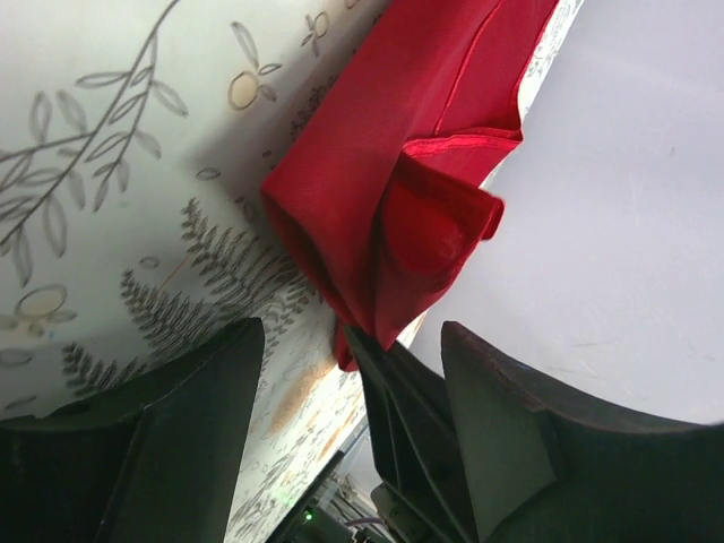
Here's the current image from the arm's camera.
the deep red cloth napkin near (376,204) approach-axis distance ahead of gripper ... 15 millimetres
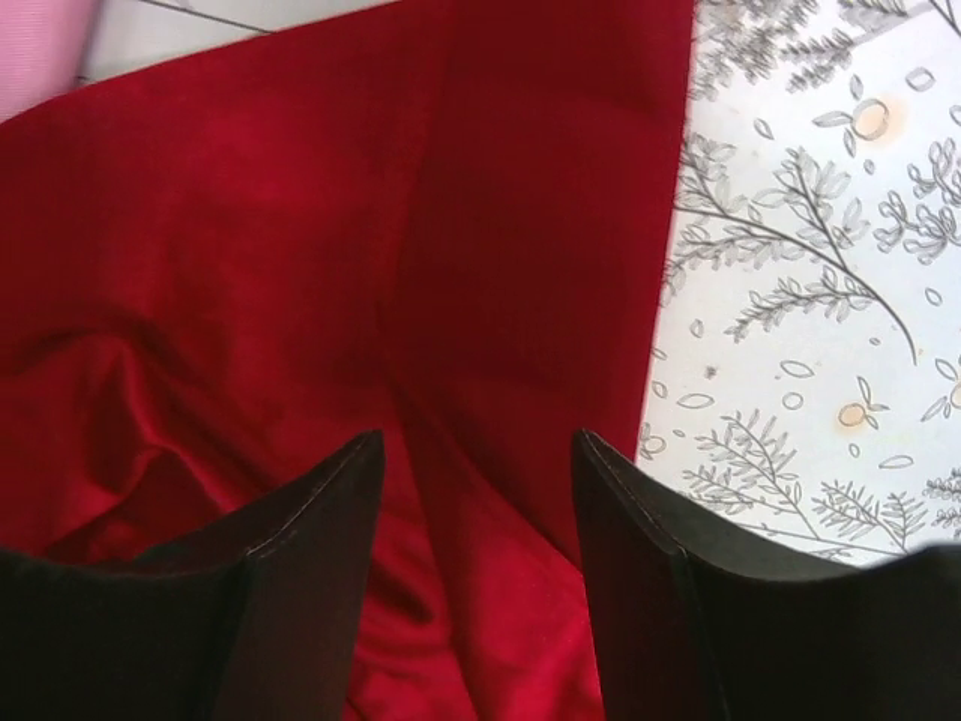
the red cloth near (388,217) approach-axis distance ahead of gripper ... 44 millimetres
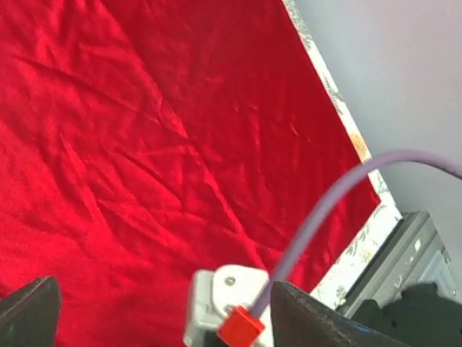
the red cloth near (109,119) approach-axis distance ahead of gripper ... 251 millimetres
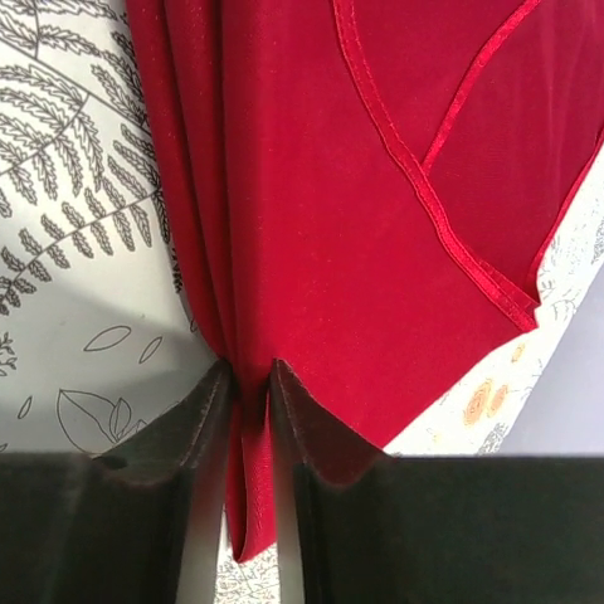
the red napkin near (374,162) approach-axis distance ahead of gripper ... 59 millimetres
